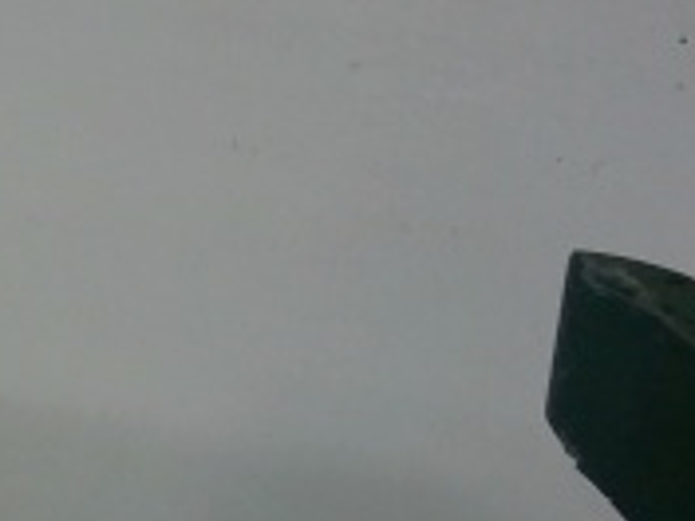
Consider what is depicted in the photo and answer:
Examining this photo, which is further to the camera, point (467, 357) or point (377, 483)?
point (467, 357)

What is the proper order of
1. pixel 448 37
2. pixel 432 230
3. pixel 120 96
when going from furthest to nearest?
pixel 448 37 → pixel 120 96 → pixel 432 230

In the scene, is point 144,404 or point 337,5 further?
point 337,5

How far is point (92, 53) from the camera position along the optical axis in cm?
26.0

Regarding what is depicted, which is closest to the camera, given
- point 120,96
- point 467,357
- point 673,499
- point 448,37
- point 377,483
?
point 673,499

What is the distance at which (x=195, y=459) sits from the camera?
0.173 m

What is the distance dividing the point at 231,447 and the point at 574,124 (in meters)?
0.140

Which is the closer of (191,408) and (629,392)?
(629,392)

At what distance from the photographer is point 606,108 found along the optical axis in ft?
0.862

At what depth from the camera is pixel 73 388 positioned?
18.0cm

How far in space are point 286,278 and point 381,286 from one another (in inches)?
0.88

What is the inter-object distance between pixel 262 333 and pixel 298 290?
0.016 metres

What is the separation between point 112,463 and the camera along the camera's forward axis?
0.557 feet

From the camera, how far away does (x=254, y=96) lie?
0.829 feet

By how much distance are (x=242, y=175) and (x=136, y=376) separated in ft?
0.227

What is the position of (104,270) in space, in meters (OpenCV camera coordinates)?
(-0.059, 0.002, 0.203)

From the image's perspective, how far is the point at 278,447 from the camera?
177mm

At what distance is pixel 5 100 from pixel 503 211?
0.473 ft

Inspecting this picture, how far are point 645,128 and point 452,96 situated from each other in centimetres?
5.2

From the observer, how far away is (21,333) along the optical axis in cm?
18.8

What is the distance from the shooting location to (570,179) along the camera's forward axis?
241 millimetres

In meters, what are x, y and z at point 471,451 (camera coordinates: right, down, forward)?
(0.024, 0.039, 0.183)

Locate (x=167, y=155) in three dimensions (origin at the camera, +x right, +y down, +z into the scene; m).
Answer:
(-0.049, -0.029, 0.232)
